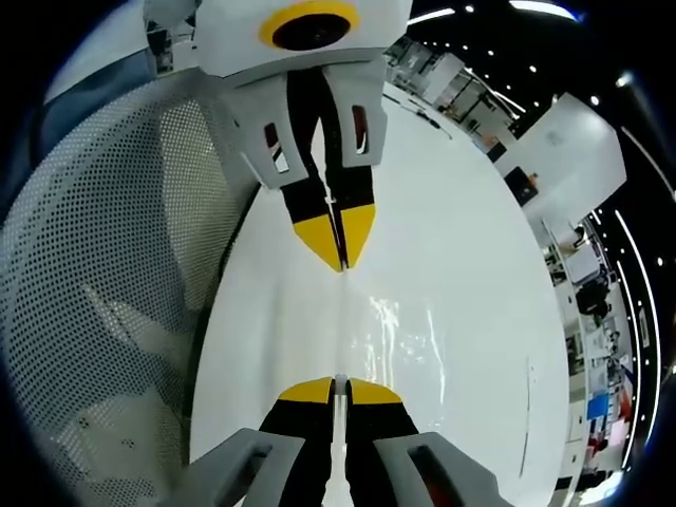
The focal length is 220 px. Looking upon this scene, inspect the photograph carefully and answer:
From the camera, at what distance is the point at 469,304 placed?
31.3 centimetres

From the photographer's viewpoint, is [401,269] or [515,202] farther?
[515,202]

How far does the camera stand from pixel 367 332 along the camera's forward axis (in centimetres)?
22.2

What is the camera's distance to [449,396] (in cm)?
22.2

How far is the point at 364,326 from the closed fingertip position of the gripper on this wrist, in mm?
97

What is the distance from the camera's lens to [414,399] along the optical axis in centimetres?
20.5

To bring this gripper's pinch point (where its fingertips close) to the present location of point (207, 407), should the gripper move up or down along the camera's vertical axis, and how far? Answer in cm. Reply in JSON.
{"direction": "down", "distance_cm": 5.6}

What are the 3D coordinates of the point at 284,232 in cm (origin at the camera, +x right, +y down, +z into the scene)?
(-6.0, -4.1, 23.6)

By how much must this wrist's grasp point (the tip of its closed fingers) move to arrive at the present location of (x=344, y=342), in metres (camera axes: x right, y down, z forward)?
(-0.006, 0.015, 0.080)

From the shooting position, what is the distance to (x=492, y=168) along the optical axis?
3.389 ft

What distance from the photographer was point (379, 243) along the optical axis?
11.30 inches

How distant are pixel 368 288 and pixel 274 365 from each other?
130 mm

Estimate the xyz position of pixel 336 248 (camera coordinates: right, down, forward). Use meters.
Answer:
(-0.002, -0.012, 0.128)

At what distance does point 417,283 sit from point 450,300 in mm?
67

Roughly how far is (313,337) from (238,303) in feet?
0.247

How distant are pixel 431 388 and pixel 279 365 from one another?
175 mm

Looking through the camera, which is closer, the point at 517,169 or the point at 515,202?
the point at 515,202

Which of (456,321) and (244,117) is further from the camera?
(456,321)

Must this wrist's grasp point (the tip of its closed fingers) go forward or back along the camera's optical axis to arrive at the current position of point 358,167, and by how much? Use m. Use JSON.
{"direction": "back", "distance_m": 0.025}

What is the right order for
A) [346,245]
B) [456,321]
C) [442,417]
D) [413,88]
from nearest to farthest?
[346,245] < [442,417] < [456,321] < [413,88]

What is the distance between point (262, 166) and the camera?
3.58 inches

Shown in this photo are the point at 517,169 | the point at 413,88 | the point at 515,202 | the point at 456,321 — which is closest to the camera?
the point at 456,321

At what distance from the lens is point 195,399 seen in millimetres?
130

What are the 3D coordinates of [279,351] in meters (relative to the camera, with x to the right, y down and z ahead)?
(-0.052, 0.071, 0.180)

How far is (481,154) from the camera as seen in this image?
107.0cm

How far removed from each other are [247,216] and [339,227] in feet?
0.491

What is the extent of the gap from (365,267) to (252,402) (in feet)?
0.614
